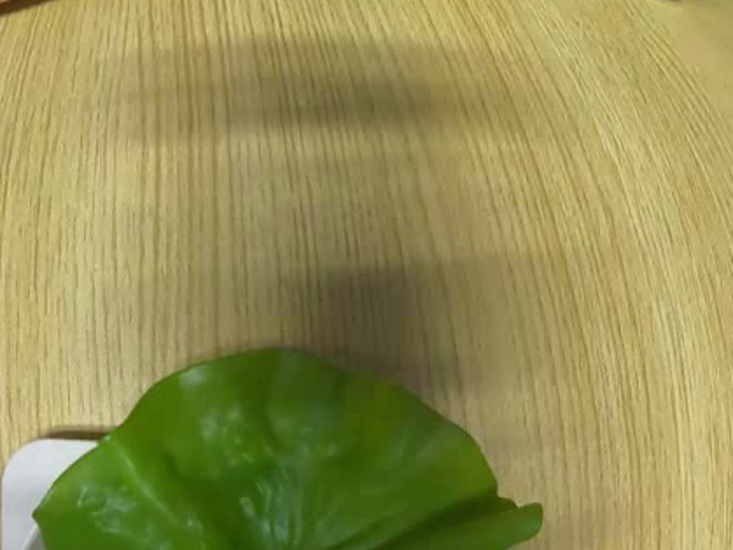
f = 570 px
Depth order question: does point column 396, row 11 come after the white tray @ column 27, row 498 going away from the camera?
Yes

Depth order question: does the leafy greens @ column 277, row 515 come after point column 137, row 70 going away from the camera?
No

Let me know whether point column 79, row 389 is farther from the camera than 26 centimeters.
No

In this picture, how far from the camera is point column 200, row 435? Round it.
14 centimeters

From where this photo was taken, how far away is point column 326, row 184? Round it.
19 centimeters

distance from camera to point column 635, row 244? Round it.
20 centimeters

